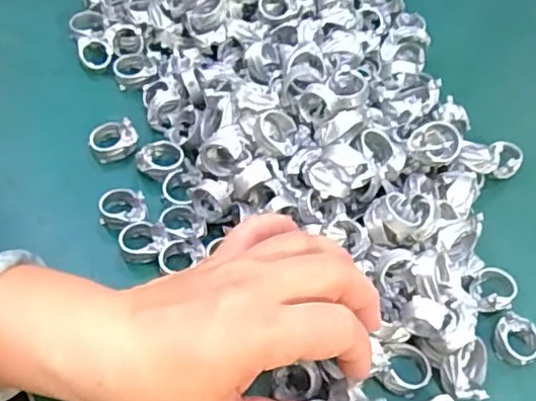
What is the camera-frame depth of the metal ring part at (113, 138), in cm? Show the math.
Edge pixels: (88, 141), (139, 141)
Physical span across the view ~ 3.3 cm
Span in pixels = 139 - 88 = 51 px
Focal length ~ 620 px
Distance = focal length * physical span / span in pixels = 620 * 3.3 / 51 = 40.1 cm
